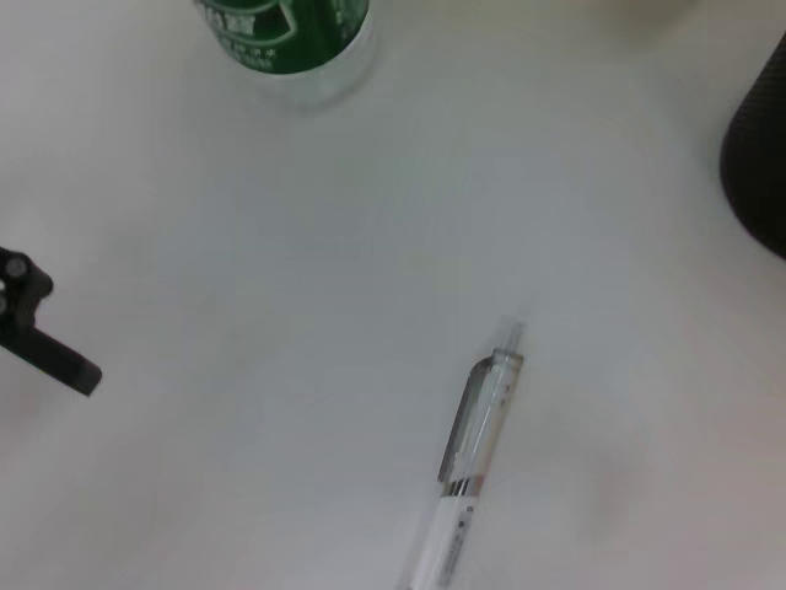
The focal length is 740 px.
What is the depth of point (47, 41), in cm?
32.1
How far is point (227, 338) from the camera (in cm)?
27.5
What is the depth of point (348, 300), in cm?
27.3
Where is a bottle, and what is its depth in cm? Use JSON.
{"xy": [307, 49], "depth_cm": 25.2}
